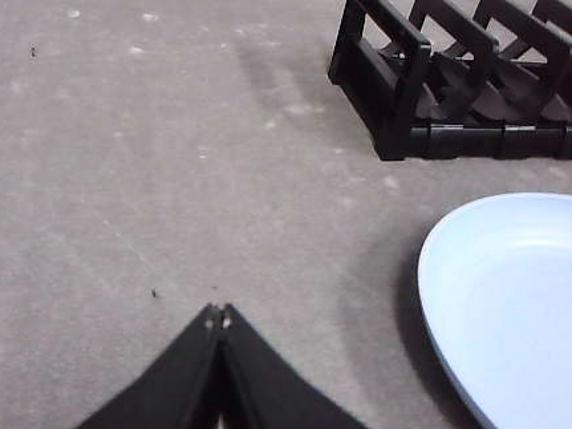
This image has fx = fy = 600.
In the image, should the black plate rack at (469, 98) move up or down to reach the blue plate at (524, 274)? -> Down
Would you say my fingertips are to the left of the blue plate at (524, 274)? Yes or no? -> Yes
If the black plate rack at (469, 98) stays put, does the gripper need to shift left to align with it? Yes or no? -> No
